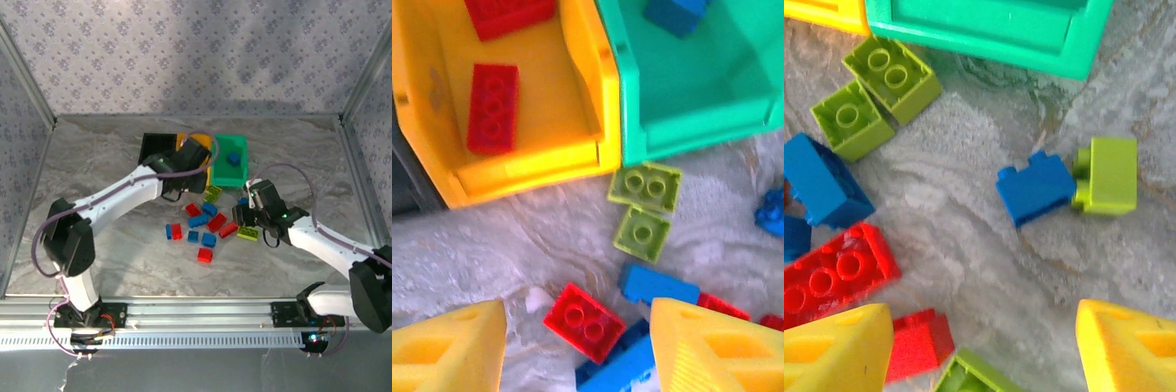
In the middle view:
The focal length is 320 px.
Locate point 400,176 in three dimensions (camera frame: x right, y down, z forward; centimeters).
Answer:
(-14.4, -1.5, 23.7)

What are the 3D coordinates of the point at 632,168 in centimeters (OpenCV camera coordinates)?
(3.2, -2.0, 23.2)

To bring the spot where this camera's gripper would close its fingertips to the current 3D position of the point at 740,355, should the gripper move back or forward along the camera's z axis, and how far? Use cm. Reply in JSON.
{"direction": "back", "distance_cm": 2.1}

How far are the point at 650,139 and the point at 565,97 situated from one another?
0.081 m

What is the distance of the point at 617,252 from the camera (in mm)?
244

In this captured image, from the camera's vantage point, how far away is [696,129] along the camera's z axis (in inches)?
8.63

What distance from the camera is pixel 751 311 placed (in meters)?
0.245

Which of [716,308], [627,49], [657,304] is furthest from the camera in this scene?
[716,308]

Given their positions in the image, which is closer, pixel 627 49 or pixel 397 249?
pixel 627 49

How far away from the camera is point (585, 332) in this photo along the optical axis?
214 mm

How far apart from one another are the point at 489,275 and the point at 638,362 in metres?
0.119

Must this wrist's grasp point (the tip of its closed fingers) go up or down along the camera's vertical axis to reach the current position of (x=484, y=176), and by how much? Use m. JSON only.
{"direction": "up", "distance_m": 0.048}

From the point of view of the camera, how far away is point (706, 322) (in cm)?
7.4

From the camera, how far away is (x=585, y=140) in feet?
0.679

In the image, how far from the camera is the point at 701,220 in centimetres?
25.2

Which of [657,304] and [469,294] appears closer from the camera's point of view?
[657,304]

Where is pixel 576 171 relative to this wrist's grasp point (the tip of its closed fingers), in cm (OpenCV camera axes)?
(-0.5, -5.2, 12.1)

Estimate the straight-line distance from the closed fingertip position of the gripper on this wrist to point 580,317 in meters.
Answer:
0.133

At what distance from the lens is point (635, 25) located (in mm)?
265

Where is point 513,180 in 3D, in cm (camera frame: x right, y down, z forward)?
(-4.9, -1.1, 21.0)

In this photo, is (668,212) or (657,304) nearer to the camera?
(657,304)

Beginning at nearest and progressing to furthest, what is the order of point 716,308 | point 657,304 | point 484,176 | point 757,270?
1. point 657,304
2. point 484,176
3. point 716,308
4. point 757,270

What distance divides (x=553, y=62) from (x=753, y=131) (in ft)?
0.522

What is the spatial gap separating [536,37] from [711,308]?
0.244 metres

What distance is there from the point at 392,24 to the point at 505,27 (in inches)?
3.69

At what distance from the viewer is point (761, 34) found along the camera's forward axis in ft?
0.722

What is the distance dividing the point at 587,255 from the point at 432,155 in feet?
0.420
